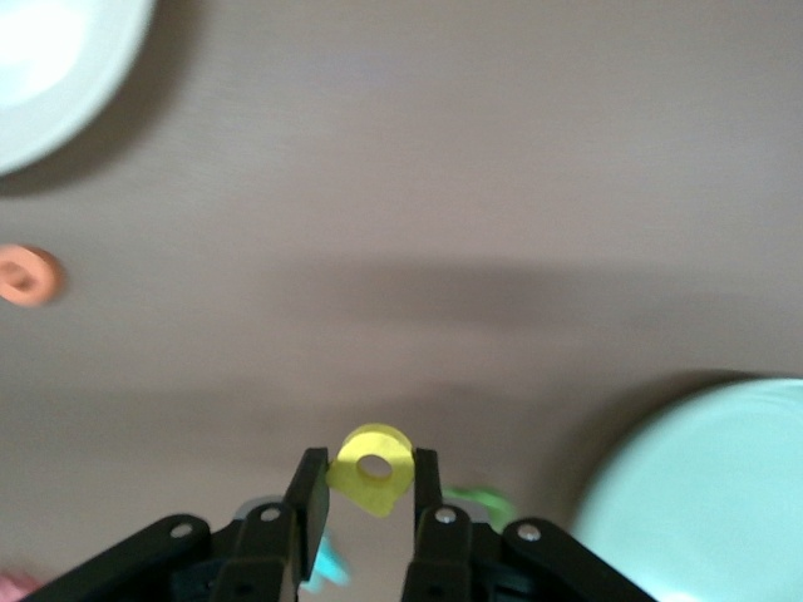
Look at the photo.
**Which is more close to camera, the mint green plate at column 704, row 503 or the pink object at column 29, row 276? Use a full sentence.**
Of the pink object at column 29, row 276 and the mint green plate at column 704, row 503, the one nearer the lens is the pink object.

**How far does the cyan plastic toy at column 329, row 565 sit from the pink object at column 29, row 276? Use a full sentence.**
The actual distance between the pink object at column 29, row 276 and the cyan plastic toy at column 329, row 565 is close to 20.3 centimeters.

